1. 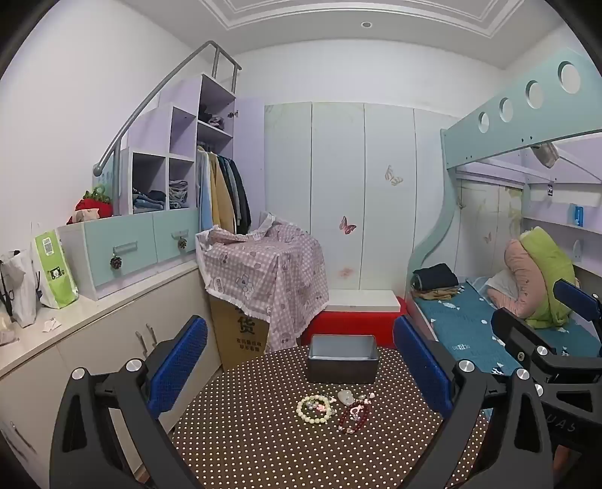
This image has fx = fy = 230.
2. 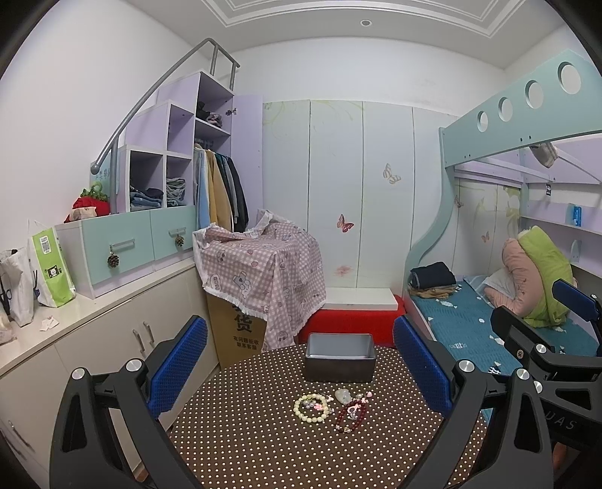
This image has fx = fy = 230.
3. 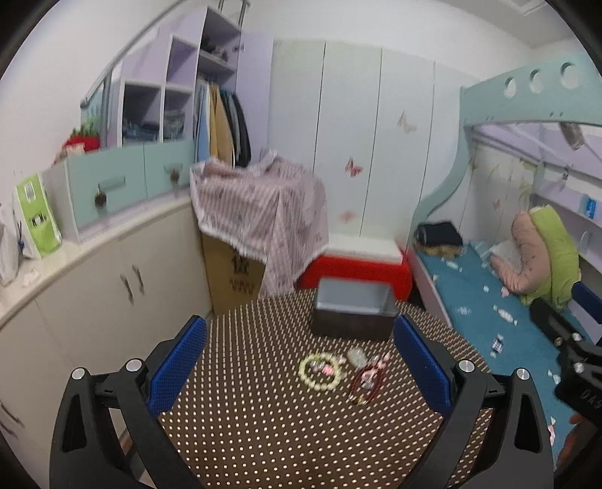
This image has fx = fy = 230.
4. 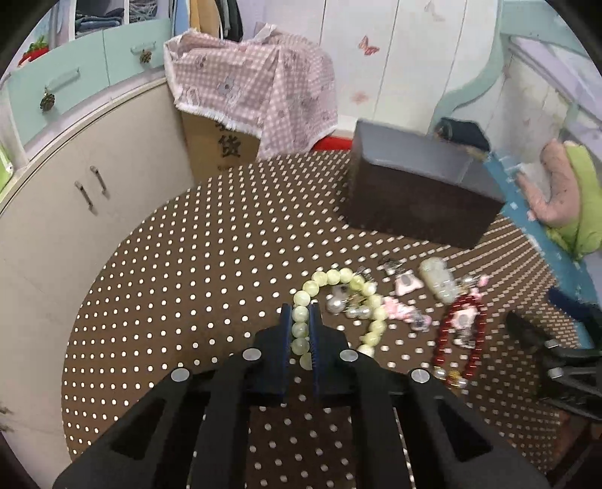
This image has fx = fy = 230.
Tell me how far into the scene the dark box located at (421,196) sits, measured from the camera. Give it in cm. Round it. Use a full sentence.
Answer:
The estimated depth of the dark box located at (421,196) from the camera is 16 cm.
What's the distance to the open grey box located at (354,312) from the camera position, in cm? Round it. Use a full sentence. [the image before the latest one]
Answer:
The photo places the open grey box located at (354,312) at a depth of 36 cm.
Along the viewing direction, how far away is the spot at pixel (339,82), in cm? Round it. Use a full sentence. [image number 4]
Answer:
From where the picture was taken, the spot at pixel (339,82) is about 113 cm away.
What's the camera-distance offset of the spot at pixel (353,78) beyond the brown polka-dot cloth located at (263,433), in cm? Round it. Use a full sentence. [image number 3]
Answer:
Depth-wise, the spot at pixel (353,78) exceeds the brown polka-dot cloth located at (263,433) by 103 cm.
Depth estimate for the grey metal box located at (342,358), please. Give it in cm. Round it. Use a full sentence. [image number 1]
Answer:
The grey metal box located at (342,358) is at a depth of 42 cm.
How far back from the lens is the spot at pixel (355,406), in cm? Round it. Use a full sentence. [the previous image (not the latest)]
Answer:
The distance from the camera to the spot at pixel (355,406) comes out to 27 cm.
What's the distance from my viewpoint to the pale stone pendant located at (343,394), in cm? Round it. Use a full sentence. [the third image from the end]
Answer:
The camera is separated from the pale stone pendant located at (343,394) by 38 cm.
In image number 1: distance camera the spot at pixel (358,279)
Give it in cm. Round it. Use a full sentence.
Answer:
The camera sees the spot at pixel (358,279) at a depth of 179 cm.
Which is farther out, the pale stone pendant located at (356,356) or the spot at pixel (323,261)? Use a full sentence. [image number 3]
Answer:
Comparing how far the pale stone pendant located at (356,356) and the spot at pixel (323,261) are from the camera, the farther is the spot at pixel (323,261).
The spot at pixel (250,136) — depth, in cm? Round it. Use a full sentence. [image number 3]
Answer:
The spot at pixel (250,136) is at a depth of 148 cm.
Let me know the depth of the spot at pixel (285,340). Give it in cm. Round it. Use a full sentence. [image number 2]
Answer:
Looking through the camera, the spot at pixel (285,340) is about 105 cm away.
